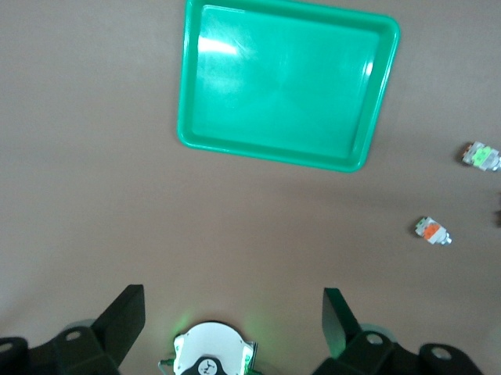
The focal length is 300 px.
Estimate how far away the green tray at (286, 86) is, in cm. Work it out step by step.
Real size ≈ 33.5 cm
Opposite edges: (182, 64), (382, 97)
Apparent size = √((382 − 182)² + (97 − 64)²) = 203 px
Distance from the camera = focal length × real size / apparent size = 300 × 33.5 / 203 = 49.5 cm
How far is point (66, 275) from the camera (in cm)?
67.4
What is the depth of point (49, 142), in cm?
57.1
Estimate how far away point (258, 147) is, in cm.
55.3
